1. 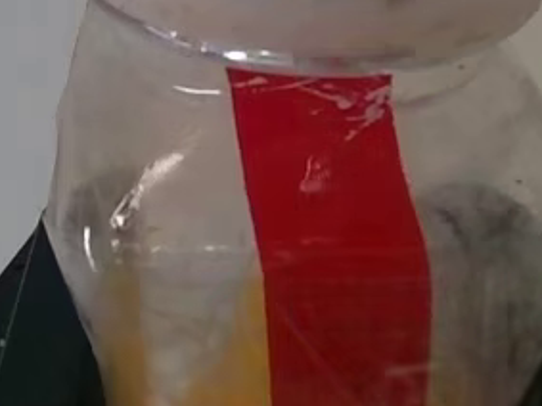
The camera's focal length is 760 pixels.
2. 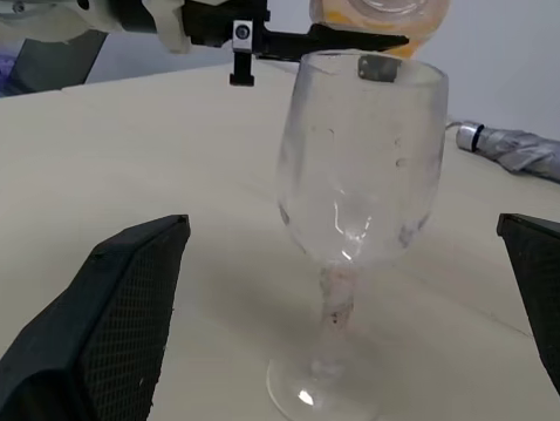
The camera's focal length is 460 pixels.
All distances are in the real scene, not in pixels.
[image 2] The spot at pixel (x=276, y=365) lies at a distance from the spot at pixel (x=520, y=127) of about 0.50 meters.
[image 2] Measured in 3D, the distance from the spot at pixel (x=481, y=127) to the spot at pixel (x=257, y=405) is 0.46 meters.
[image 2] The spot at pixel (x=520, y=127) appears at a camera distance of 0.60 meters.
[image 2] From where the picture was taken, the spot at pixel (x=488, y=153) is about 0.56 meters away.
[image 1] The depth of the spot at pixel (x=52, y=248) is 0.07 meters.
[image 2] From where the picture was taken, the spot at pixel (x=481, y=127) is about 0.57 meters away.
